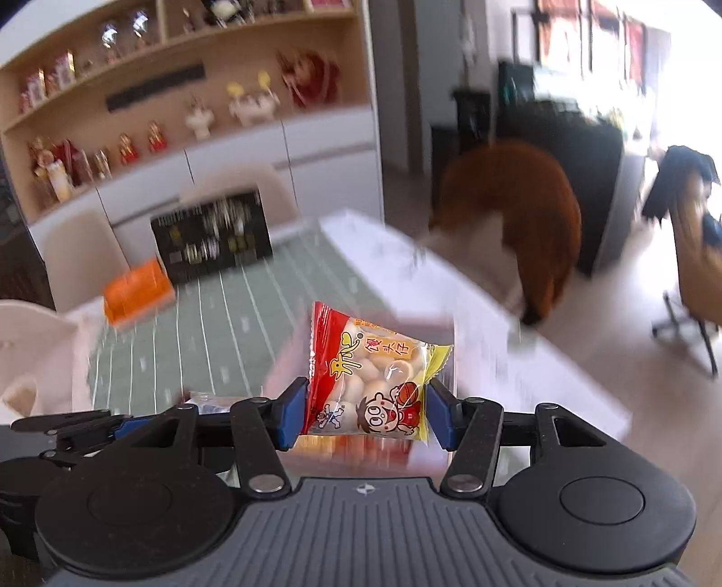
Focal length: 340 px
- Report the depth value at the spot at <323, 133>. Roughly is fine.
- approx. 1.3 meters
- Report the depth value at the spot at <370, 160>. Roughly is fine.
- approx. 1.5 meters
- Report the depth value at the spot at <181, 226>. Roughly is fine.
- approx. 0.6 meters
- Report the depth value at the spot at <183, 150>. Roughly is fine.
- approx. 1.1 meters
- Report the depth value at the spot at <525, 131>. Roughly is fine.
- approx. 1.7 meters
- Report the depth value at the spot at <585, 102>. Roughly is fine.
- approx. 1.4 meters
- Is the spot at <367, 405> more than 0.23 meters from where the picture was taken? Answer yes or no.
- no
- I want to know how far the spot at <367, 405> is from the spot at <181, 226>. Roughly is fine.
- approx. 0.6 meters
